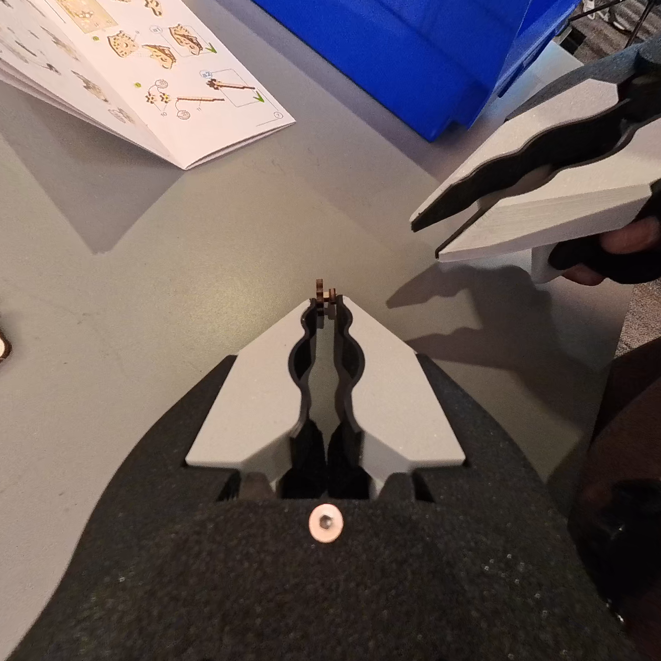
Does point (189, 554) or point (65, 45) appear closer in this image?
point (189, 554)

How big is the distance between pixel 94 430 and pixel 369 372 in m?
0.124

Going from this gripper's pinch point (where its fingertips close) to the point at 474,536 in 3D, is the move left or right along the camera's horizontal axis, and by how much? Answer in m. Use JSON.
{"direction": "right", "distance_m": 0.025}

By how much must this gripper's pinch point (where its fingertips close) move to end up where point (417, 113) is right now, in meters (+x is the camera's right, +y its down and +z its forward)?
(0.067, -0.152, 0.060)

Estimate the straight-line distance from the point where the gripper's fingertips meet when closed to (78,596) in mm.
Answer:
129

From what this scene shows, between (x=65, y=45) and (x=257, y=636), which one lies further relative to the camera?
(x=65, y=45)

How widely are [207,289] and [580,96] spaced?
0.193 meters

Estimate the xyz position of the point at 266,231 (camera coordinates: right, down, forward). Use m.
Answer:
(-0.039, -0.061, 0.169)

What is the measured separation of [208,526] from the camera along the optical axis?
4.9 cm

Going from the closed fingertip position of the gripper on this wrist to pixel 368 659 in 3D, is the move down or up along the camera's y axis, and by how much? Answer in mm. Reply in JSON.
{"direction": "down", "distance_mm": 58}

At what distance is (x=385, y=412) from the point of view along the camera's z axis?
76 millimetres

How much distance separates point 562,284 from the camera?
0.693 feet

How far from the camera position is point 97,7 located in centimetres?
18.6

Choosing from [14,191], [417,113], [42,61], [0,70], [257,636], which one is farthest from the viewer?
[417,113]

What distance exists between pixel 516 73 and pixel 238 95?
0.214m

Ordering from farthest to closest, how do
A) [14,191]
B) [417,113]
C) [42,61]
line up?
[417,113], [14,191], [42,61]

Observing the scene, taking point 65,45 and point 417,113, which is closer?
point 65,45

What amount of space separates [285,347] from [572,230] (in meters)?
0.112

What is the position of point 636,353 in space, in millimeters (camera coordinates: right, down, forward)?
(220, 17, 199)

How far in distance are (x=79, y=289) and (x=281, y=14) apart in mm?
261

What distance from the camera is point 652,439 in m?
0.149

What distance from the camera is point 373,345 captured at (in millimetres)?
101

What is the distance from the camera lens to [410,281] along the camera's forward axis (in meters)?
0.181

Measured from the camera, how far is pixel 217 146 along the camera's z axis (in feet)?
0.575

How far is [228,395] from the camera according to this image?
0.081 meters

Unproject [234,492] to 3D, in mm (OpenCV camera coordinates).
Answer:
(-21, 35, 60)
